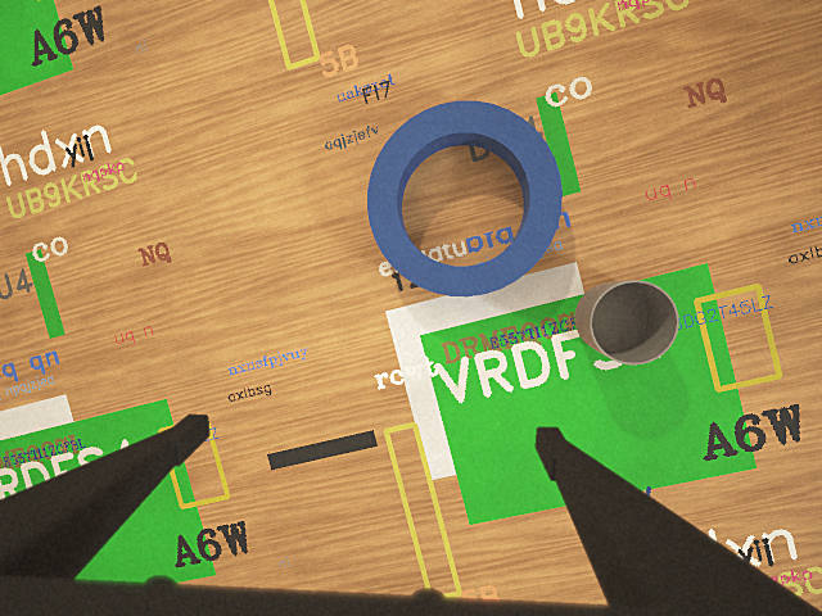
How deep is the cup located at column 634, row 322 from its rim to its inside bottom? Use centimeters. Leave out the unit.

3.3

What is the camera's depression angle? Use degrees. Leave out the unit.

83

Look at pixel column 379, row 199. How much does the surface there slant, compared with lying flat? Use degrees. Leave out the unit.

0

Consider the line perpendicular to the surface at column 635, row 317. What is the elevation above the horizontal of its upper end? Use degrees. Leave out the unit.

90

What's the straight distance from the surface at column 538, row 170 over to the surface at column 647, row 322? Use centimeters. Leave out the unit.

11.4

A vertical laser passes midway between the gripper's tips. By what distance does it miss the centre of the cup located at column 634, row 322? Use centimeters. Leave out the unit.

12.3

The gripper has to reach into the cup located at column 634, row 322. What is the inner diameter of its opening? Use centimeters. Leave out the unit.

4.3

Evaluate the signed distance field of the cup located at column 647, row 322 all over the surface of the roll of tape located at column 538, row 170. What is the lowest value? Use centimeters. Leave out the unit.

3.6

